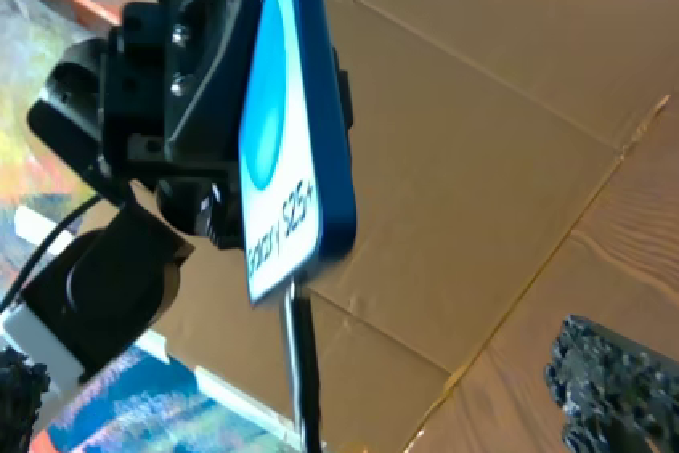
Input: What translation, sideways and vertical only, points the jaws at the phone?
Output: right 0.6 cm / up 2.3 cm
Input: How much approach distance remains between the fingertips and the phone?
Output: around 2.1 cm
